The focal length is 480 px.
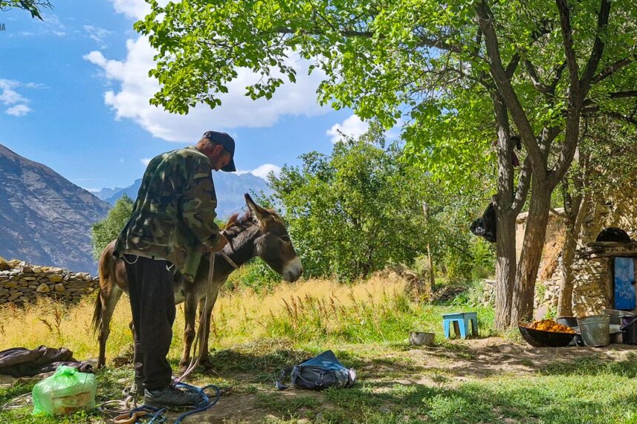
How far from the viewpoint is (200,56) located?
29.4 ft

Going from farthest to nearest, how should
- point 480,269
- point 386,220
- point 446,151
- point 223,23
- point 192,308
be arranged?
point 480,269
point 386,220
point 446,151
point 223,23
point 192,308

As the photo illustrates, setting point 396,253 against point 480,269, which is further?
point 480,269

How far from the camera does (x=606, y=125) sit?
11.9 meters

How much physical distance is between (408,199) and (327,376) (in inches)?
594

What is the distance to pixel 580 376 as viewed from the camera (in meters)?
5.78

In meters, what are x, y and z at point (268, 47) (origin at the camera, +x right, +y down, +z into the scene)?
(-0.90, -2.97, 8.67)

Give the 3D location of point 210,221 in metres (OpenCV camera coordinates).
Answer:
(-1.06, 0.10, 4.74)

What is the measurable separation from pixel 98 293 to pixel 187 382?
7.23 ft

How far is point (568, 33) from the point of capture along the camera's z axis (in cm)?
778

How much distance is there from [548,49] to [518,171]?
14.2 ft

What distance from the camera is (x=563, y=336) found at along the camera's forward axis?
8.07 metres

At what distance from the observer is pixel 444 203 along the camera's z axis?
2156cm

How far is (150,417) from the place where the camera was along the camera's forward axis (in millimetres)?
4267

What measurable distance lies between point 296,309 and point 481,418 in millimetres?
5630

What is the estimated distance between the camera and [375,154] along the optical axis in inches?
840

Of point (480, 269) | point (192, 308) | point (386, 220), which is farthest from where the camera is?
point (480, 269)

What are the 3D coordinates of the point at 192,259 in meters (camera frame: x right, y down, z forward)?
(-1.27, 0.48, 4.87)

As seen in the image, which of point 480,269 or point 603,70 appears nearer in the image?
point 603,70

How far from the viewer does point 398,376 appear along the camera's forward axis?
19.7 ft

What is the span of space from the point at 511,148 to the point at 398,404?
22.9 feet

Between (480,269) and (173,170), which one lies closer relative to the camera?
(173,170)

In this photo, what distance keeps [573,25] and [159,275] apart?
26.7ft
